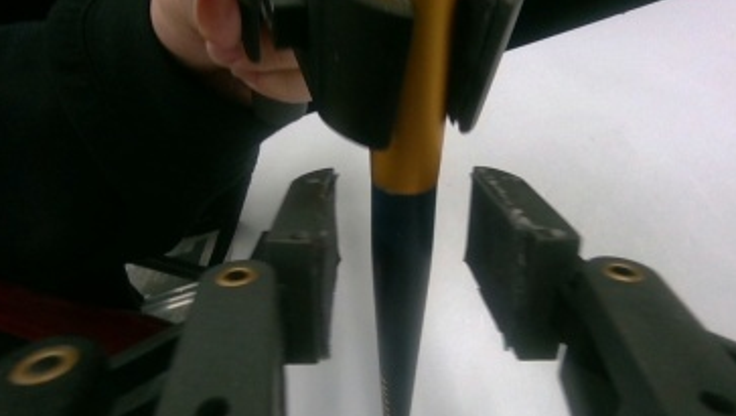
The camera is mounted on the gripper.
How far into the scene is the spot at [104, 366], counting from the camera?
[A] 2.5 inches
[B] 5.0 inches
A
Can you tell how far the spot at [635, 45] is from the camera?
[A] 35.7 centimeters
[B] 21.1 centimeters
A
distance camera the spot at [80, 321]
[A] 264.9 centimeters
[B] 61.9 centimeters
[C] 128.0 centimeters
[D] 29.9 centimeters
D
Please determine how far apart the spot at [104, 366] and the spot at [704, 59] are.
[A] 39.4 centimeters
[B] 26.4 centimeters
A
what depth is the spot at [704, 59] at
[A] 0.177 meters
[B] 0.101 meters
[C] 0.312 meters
C
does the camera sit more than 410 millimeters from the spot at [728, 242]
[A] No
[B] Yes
A
